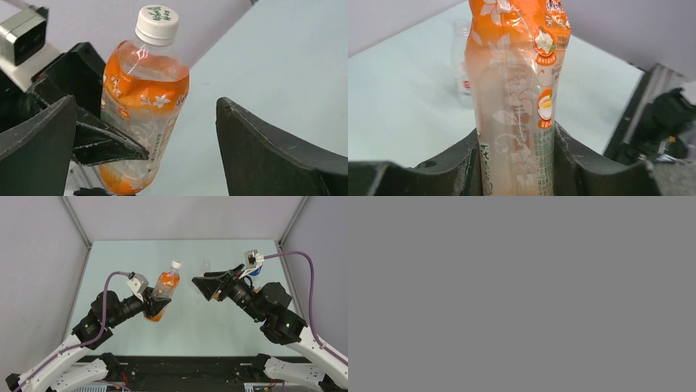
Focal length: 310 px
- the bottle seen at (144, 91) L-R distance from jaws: 0.001 metres left
